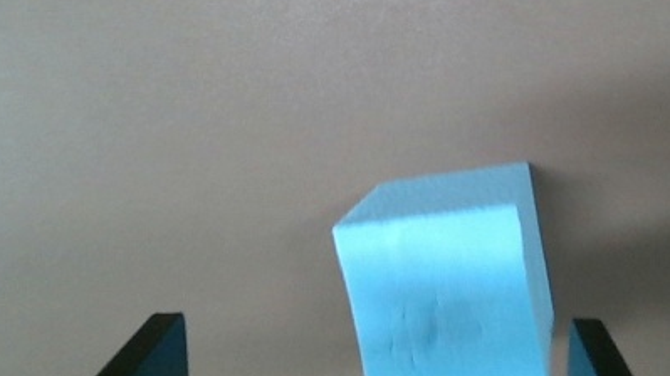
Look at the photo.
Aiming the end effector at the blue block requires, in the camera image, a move up.
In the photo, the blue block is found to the right of the gripper.
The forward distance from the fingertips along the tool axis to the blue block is 2 cm.
